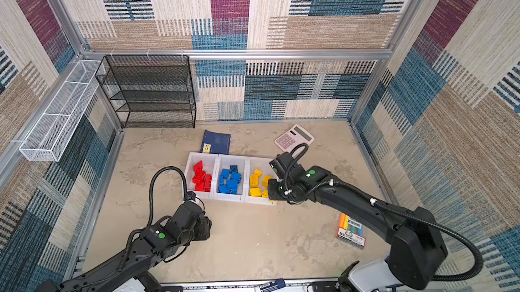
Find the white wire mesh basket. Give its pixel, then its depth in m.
(75, 93), 0.852 m
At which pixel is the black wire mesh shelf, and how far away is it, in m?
(143, 91), 1.118 m
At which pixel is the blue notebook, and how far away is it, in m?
(212, 142), 1.137 m
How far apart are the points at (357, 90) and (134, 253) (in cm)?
112.0
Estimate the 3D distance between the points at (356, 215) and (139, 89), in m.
0.985
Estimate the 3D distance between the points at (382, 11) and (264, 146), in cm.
66.5
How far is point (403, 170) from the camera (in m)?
0.928
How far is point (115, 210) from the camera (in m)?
0.957
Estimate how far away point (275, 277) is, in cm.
79.4
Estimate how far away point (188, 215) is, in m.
0.629
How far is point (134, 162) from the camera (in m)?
1.087
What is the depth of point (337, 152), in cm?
110.2
